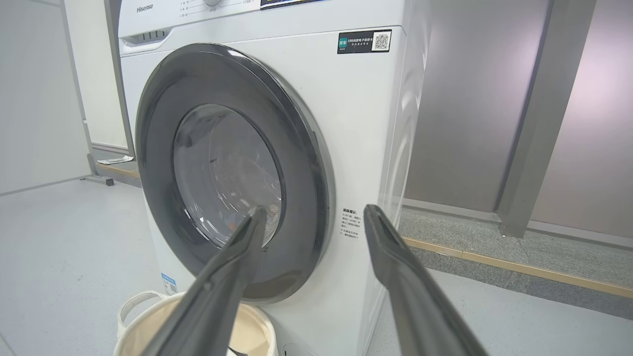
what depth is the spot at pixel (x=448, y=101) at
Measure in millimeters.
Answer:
About 1113 mm
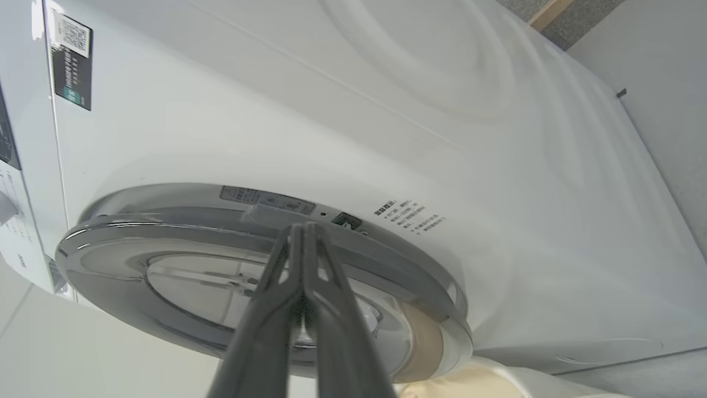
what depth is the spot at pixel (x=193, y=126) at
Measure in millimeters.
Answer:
About 239 mm
